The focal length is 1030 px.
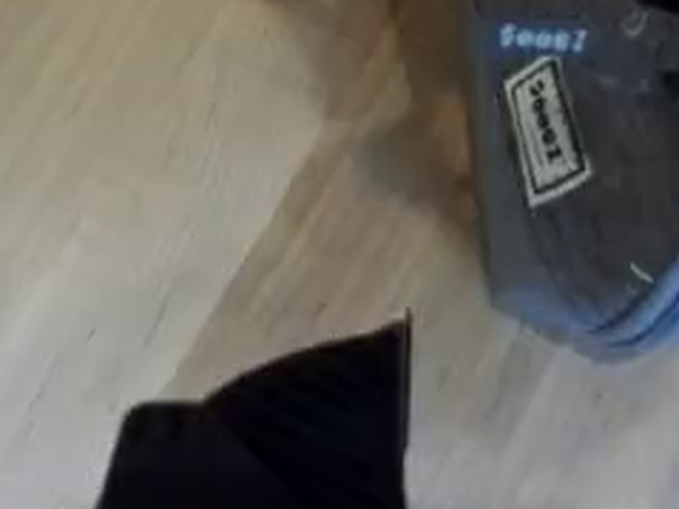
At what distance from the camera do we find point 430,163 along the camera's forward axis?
31.2cm

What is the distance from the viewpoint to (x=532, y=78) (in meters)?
0.270

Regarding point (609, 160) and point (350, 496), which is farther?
point (609, 160)

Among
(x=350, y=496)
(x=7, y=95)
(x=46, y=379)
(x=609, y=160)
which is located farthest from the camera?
(x=7, y=95)

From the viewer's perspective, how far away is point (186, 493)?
0.425 feet

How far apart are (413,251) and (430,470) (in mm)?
64

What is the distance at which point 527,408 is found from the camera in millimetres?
292

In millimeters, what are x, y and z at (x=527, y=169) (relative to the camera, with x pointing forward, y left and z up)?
(274, -50, 23)

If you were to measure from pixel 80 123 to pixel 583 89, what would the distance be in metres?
0.147

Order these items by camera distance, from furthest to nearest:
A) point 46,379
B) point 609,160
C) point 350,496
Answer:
point 46,379
point 609,160
point 350,496

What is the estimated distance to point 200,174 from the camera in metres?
0.308

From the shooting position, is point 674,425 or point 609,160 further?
point 674,425

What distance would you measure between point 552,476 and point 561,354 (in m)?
0.036

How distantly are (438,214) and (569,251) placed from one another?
0.179ft

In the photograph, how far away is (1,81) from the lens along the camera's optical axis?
0.313 meters

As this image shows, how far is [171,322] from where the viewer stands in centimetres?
29.4

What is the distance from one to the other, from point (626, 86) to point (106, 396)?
0.524 ft

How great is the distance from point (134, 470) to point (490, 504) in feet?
0.557

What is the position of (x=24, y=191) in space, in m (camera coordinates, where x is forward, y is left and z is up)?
(0.304, 0.089, 0.017)

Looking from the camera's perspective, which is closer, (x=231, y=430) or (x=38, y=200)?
(x=231, y=430)

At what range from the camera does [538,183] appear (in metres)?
0.271

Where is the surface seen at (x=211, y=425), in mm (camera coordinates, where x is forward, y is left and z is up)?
(142, 17, -23)

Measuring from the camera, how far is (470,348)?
29.7cm
